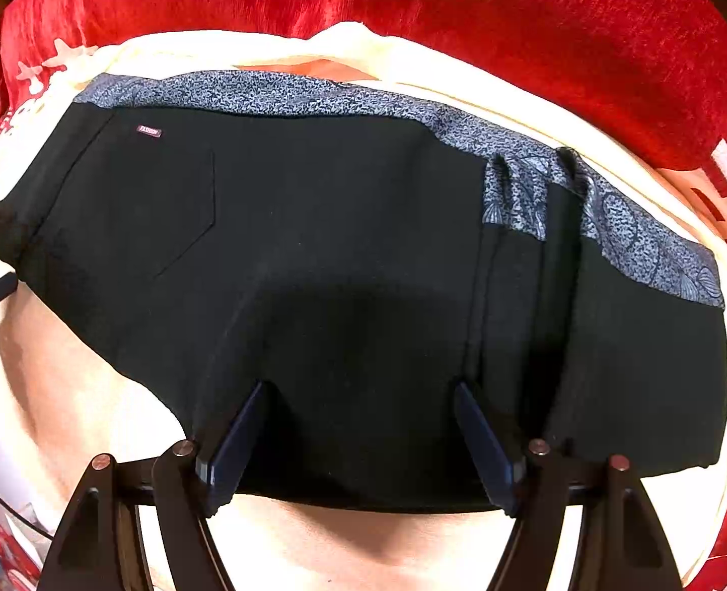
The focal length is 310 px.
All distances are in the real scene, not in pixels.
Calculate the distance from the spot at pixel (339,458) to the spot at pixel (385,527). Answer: Somewhere around 4 centimeters.
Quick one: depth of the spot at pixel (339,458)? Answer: Its depth is about 12 centimeters.
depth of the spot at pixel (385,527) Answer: Around 11 centimeters.
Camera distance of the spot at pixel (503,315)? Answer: Around 13 centimeters.
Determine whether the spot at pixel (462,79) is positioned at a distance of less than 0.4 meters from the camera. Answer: yes
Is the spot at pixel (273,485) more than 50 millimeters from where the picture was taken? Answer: yes
